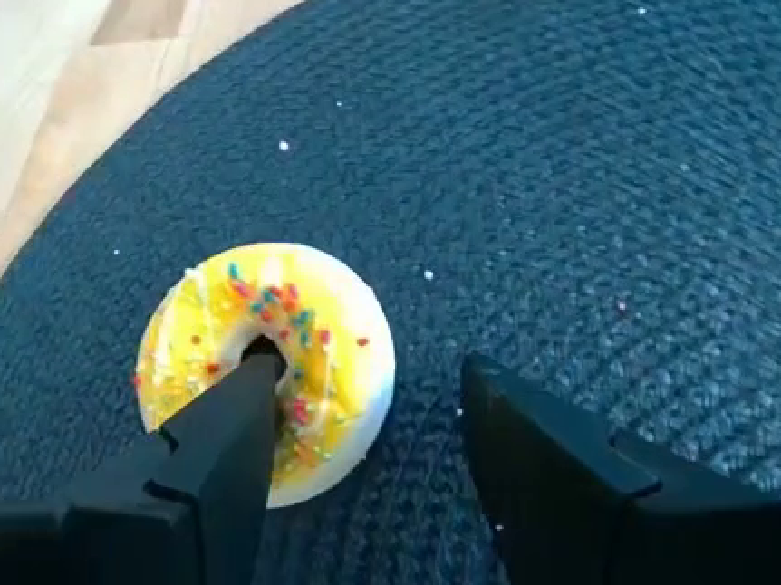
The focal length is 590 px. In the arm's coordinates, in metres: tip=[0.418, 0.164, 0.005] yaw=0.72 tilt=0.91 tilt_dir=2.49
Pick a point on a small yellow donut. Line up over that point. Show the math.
Small yellow donut: at (308, 341)
Going straight down, the gripper lands at: (376, 378)
Error right in the picture ~ -0.009 m
Error up in the picture ~ 0.002 m
Picture right, in the arm's axes = (cos(yaw), sin(yaw)) = (cos(0.72), sin(0.72)) = (0.752, 0.659)
Picture up, in the arm's axes = (-sin(yaw), cos(yaw)) = (-0.659, 0.752)
Move = error right * picture right + error up * picture up = -0.009 * (0.752, 0.659) + 0.002 * (-0.659, 0.752) = (-0.008, -0.004) m
Goal = tip + move = (0.418, 0.164) + (-0.008, -0.004) = (0.410, 0.160) m
Length of the move = sqrt((-0.008)**2 + (-0.004)**2) = 0.009 m
Lined up already (within 0.02 m)? 0.009 < 0.02, so yes
